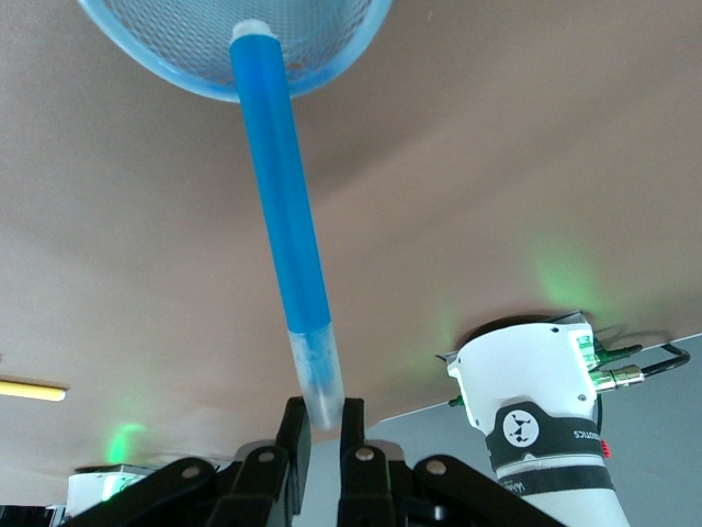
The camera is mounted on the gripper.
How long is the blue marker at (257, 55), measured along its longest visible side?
136mm.
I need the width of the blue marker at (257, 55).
14mm.
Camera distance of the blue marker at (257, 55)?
119mm.
